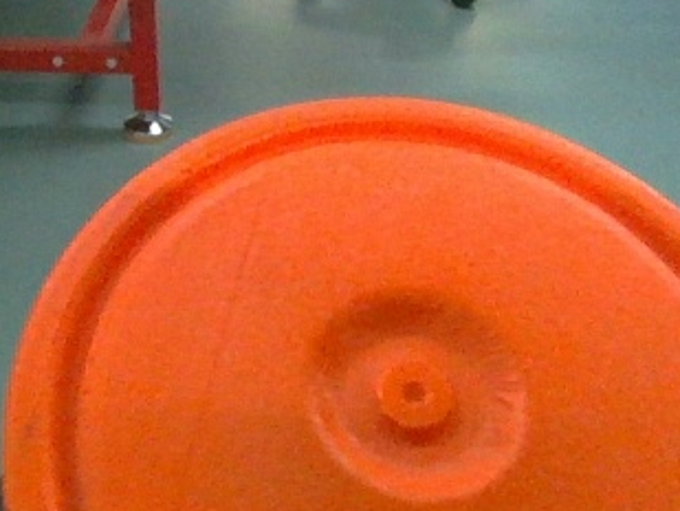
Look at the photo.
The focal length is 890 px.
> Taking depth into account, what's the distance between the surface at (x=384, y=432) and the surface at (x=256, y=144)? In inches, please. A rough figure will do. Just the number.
1
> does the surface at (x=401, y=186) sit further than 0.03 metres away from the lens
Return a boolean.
true
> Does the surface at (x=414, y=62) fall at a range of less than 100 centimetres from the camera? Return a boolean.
false
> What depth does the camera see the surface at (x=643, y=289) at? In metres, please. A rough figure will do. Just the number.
0.07
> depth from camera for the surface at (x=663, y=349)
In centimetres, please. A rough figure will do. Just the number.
7
